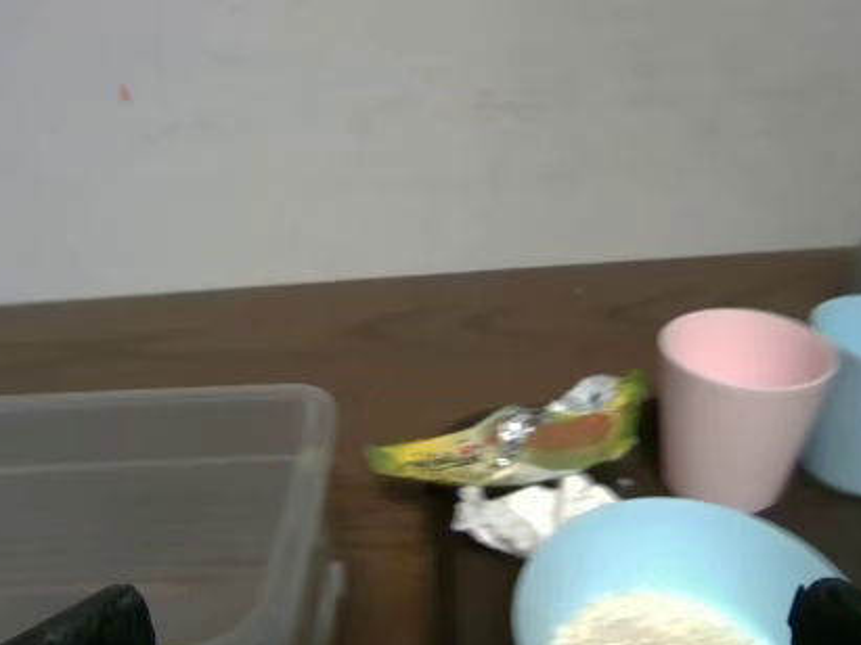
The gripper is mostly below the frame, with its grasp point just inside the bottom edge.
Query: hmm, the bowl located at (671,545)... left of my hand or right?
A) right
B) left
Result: A
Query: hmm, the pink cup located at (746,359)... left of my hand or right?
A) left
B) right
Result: B
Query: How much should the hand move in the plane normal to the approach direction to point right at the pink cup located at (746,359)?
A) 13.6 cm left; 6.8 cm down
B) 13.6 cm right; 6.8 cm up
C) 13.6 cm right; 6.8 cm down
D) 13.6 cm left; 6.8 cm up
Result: C
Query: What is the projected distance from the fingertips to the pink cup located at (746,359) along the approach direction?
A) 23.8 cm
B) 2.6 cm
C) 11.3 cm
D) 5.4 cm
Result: A
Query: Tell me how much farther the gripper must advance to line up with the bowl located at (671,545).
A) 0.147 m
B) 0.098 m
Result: A
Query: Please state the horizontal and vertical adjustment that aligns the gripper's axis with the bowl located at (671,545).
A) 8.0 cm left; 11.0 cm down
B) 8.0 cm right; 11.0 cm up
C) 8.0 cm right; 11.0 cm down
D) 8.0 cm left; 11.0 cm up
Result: C
